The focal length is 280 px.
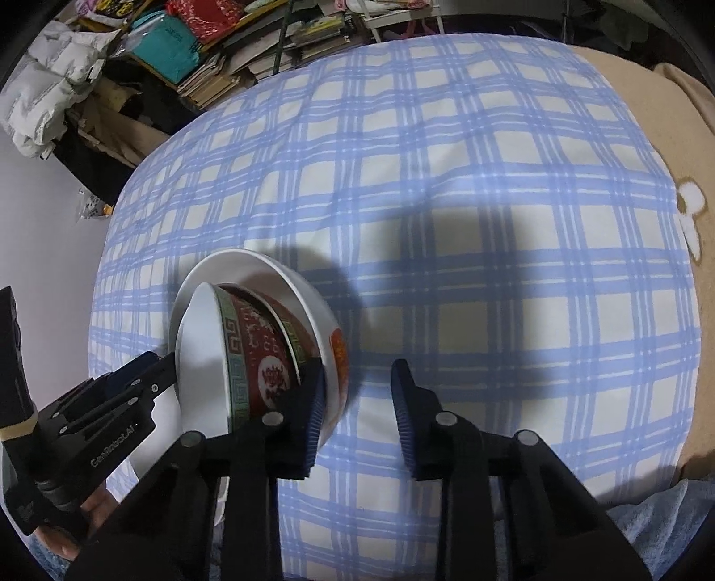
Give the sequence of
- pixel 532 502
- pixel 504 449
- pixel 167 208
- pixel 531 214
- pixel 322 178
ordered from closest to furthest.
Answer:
pixel 532 502
pixel 504 449
pixel 531 214
pixel 322 178
pixel 167 208

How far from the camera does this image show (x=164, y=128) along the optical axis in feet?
2.384

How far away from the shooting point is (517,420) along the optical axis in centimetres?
12.3

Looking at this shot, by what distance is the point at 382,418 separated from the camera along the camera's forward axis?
154 mm

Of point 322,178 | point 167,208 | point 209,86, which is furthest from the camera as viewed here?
point 209,86

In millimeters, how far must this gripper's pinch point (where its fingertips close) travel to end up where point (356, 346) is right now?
39

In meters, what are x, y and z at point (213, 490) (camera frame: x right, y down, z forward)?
(-0.042, 0.057, 0.057)

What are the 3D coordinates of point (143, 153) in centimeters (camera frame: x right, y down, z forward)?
(-86.3, -57.9, 74.8)

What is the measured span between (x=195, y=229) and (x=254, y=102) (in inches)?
6.96

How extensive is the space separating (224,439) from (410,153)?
0.195 m

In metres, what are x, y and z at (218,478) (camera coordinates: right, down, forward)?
(-0.042, 0.055, 0.062)

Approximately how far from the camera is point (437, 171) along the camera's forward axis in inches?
6.43

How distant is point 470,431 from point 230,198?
26.1cm

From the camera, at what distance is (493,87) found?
15.5cm

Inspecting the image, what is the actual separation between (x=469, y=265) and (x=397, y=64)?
0.221m

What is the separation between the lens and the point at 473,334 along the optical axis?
141mm

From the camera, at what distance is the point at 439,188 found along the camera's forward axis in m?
0.160

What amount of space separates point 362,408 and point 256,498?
4.60 inches

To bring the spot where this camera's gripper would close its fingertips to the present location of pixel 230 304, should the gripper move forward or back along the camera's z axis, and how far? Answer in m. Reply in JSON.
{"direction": "back", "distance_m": 0.021}

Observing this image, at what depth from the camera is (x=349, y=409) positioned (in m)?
0.162

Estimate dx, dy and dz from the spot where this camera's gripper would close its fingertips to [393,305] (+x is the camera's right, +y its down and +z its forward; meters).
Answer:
(0.021, -0.031, 0.033)

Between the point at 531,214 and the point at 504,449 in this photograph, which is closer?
the point at 504,449

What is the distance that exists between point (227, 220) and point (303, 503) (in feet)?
0.808

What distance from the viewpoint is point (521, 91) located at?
0.476ft

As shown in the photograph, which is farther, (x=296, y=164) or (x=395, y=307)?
(x=296, y=164)

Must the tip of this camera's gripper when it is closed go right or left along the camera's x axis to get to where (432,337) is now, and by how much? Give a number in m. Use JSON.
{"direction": "right", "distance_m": 0.042}

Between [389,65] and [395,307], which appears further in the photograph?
[389,65]
